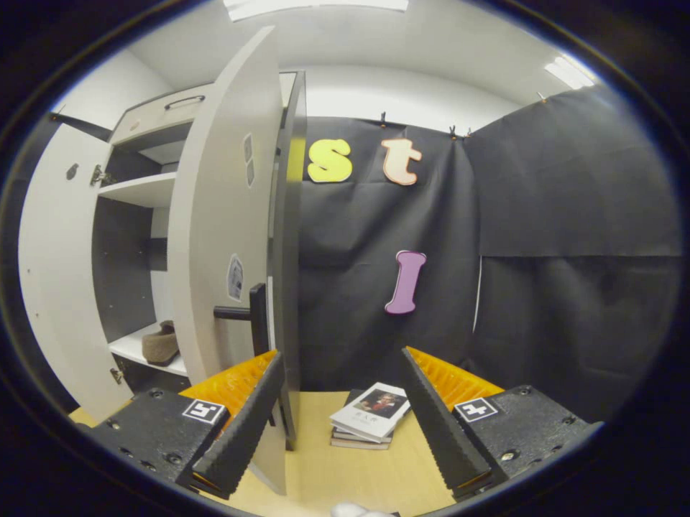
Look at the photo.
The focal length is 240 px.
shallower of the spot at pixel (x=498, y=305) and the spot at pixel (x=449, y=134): spot at pixel (x=498, y=305)
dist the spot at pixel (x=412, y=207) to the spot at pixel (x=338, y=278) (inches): 18.7
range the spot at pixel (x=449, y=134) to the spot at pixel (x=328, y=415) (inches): 62.1
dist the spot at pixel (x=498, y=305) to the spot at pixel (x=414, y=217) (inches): 22.4
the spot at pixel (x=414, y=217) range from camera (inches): 37.0
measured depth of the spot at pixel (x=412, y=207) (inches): 37.5
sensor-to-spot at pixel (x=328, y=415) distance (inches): 26.4
